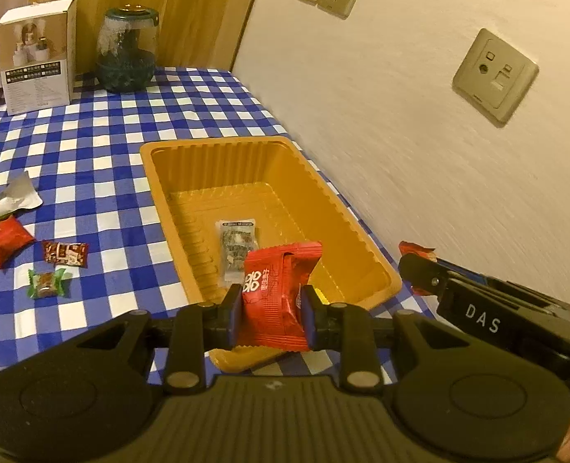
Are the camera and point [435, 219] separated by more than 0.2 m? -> yes
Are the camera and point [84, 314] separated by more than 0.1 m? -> yes
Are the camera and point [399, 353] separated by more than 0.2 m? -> no
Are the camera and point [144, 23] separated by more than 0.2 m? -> yes
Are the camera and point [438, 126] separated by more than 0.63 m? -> no
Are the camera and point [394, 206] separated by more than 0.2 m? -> yes
